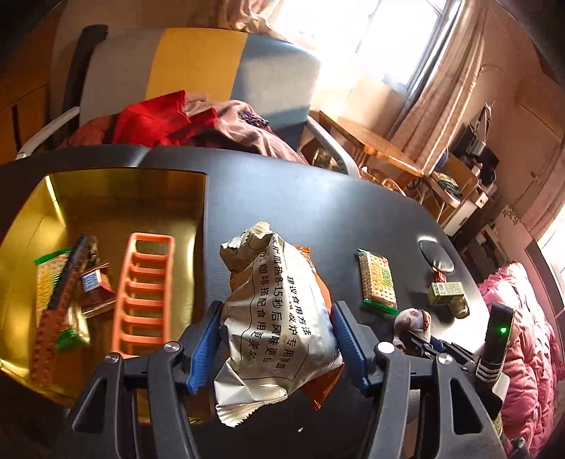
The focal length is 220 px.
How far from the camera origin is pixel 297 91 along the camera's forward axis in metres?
0.802

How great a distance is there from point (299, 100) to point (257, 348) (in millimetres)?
1040

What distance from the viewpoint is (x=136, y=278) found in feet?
0.613

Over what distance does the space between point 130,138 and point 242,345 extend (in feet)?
2.221

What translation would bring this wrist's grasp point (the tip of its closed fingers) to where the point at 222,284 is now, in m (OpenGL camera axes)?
(-0.060, -0.007, -0.102)

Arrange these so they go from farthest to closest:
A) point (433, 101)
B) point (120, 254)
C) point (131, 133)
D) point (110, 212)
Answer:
point (433, 101) > point (131, 133) > point (110, 212) > point (120, 254)

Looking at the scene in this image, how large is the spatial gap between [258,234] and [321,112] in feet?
4.302

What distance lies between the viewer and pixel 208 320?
0.318 ft

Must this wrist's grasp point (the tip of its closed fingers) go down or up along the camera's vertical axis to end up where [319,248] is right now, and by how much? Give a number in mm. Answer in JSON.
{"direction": "up", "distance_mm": 33}

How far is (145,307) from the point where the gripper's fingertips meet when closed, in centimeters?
13.1

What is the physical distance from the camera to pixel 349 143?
1015 millimetres

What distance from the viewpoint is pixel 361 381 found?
64mm

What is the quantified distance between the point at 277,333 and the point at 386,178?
110.6cm

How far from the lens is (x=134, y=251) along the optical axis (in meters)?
0.185

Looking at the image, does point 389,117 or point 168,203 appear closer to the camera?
point 168,203

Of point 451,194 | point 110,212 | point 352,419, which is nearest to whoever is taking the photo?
point 352,419

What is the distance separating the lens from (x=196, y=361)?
7.2 cm

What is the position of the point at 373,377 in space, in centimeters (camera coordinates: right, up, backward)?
(3.5, -4.7, -6.3)

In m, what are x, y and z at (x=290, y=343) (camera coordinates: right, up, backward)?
(0.005, -0.041, -0.085)

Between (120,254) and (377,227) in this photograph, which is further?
(377,227)

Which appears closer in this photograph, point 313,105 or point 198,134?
point 198,134

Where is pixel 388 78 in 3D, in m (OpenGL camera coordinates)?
(0.760, 1.155, -1.011)

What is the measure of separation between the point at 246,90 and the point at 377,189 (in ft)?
2.227

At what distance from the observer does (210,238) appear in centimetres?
27.0

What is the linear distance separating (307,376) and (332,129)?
4.551ft

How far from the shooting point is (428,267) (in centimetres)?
40.2

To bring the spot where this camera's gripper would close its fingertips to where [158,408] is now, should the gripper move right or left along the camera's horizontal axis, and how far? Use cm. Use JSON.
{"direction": "left", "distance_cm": 3.4}
